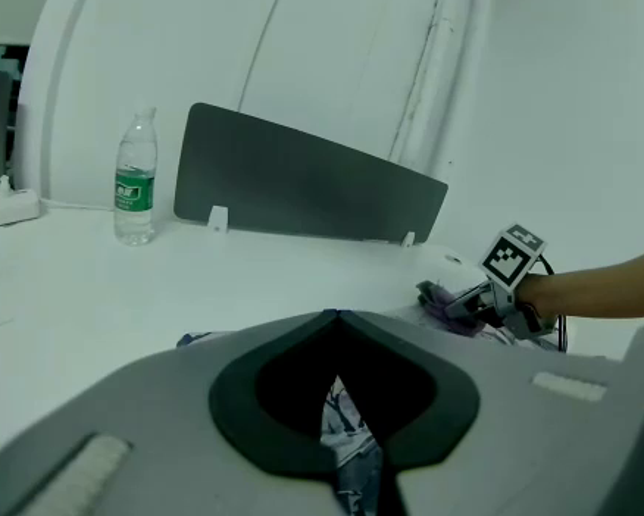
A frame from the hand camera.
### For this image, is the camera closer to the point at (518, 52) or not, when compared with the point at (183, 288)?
No

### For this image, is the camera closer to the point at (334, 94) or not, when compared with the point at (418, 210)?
Yes

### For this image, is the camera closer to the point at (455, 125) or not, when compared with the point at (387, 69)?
No

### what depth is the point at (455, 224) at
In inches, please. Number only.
34.1

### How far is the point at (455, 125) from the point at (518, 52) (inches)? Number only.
19.8

